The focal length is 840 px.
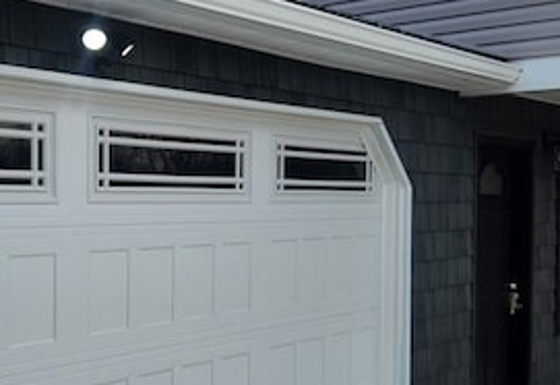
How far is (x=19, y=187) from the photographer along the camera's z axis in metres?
3.08

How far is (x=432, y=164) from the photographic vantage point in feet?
17.7

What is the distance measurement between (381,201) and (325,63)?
3.50 ft

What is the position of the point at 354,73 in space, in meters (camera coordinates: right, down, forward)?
(0.41, -0.67, 4.76)

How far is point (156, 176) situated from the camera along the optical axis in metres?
3.67

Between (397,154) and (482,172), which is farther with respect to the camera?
(482,172)

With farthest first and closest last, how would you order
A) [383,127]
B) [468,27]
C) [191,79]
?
[468,27]
[383,127]
[191,79]

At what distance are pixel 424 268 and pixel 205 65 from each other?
2.23 meters

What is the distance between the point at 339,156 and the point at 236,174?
0.88 metres

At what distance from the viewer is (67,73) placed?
319 cm

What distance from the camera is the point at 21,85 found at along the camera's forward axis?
10.1 feet

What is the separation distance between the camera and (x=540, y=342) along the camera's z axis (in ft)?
22.3

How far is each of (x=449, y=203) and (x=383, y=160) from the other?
0.75 metres

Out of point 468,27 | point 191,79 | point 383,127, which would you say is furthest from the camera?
point 468,27

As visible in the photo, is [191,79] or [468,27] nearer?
[191,79]

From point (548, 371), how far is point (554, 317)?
45cm

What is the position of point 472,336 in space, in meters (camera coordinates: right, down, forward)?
(1.31, 0.99, 5.86)

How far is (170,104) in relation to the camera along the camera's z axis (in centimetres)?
372

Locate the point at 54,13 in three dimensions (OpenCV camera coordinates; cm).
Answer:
(-86, -68, 315)

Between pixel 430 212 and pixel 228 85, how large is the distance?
196cm

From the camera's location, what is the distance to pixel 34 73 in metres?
3.06

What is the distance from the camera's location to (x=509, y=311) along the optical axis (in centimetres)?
652
